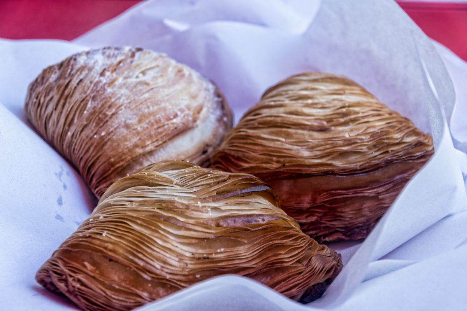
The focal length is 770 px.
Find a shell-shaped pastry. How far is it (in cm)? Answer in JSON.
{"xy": [326, 153], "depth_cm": 37.9}
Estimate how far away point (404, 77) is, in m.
0.458
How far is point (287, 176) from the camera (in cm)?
38.2
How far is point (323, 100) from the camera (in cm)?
40.4
